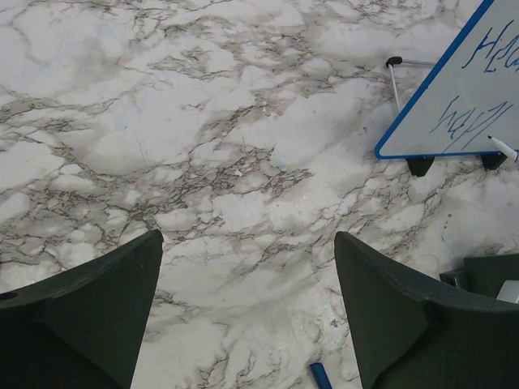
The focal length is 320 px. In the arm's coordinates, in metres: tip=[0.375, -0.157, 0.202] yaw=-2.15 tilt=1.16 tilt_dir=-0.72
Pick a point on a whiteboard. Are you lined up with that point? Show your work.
Whiteboard: at (465, 101)
Spot straight below the gripper: (200, 263)
Gap right in the image ≈ 0.261 m
Gap up in the image ≈ 0.167 m
Image right, in the arm's axes = (cos(yaw), sin(yaw)) = (cos(-2.15), sin(-2.15)) = (-0.547, -0.837)
Image up, in the arm's axes = (-sin(yaw), cos(yaw)) = (0.837, -0.547)
Move = gap right × image right + gap up × image up = 0.261 × (-0.547, -0.837) + 0.167 × (0.837, -0.547) = (-0.003, -0.310) m
Goal = tip + move = (0.375, -0.157) + (-0.003, -0.310) = (0.372, -0.467) m
Length of the move = √((-0.003)² + (-0.310)²) = 0.310 m
Lined up (within 0.02 m)? 0.310 ≥ 0.02, so no
